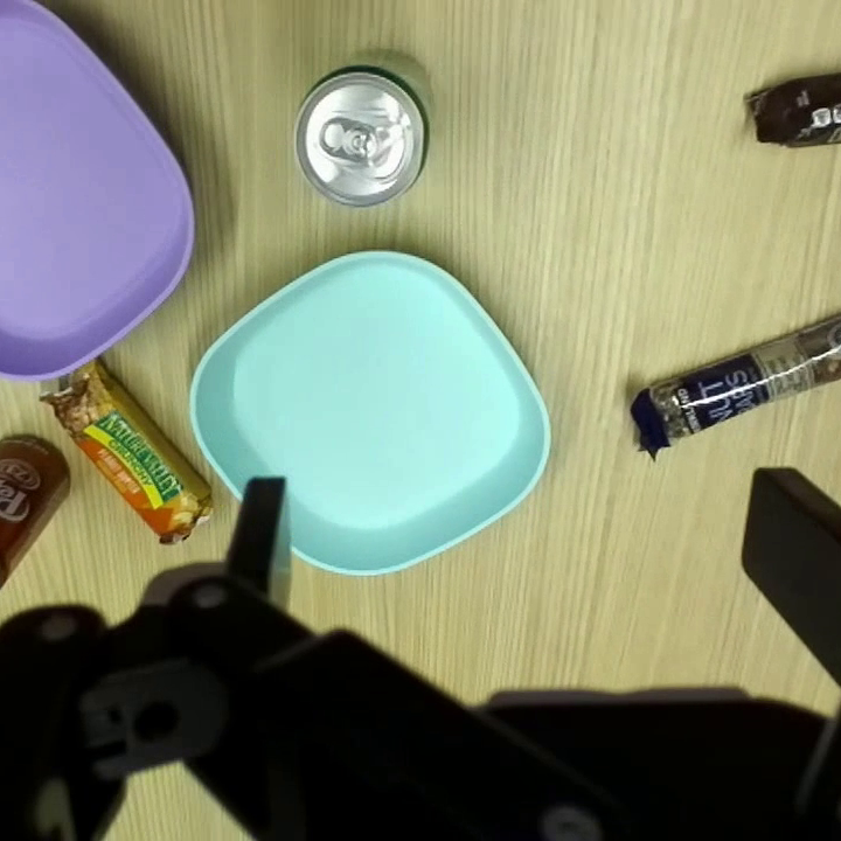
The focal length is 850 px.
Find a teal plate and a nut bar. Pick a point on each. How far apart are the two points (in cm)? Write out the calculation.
Teal plate: pixel (363, 393), depth ~ 51.0 cm
Nut bar: pixel (134, 457), depth ~ 51.6 cm
Difference across the image ~ 14.4 cm
Depth difference = 51.6 - 51.0 = 0.6 cm
Total distance = sqrt(difference across the image**2 + depth difference**2) = sqrt(14.4**2 + 0.6**2) = 14.4 cm
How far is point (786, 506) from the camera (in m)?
0.144
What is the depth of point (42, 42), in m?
0.438
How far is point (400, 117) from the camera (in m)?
0.343
